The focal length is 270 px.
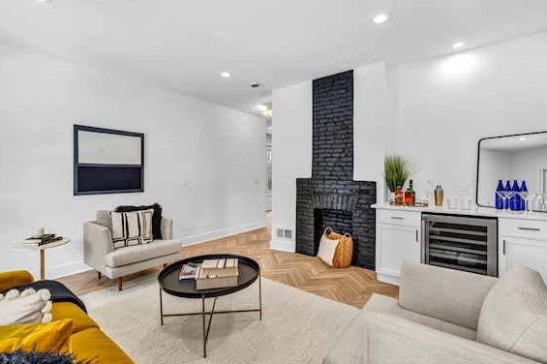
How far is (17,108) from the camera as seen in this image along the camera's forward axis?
285 centimetres

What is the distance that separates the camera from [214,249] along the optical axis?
446 centimetres

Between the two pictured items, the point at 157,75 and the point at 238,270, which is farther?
the point at 157,75

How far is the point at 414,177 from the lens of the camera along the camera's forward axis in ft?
11.4

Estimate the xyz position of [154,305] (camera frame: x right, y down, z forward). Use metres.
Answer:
(-1.11, 1.15, 2.50)

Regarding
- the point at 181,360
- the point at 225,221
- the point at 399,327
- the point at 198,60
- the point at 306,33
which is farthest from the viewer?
the point at 225,221

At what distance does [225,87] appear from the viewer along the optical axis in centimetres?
426

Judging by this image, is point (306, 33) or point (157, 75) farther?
point (157, 75)

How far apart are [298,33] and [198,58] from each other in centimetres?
127

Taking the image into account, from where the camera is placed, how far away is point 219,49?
298cm

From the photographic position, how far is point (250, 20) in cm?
242

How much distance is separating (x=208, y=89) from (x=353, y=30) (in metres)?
2.52

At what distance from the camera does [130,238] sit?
306 cm

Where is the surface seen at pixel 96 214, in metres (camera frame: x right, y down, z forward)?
(-2.18, 0.40, 3.25)

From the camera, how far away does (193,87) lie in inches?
167

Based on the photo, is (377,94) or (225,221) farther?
(225,221)

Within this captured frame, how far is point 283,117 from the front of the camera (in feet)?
14.5

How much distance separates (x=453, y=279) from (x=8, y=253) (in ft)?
13.4

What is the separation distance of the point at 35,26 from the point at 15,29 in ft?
0.79

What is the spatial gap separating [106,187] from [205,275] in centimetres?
253

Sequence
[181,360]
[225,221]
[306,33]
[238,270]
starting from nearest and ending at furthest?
[181,360] → [238,270] → [306,33] → [225,221]

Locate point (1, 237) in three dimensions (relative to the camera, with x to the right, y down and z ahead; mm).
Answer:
(-2890, 588, 2781)

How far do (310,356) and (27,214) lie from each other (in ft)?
10.8
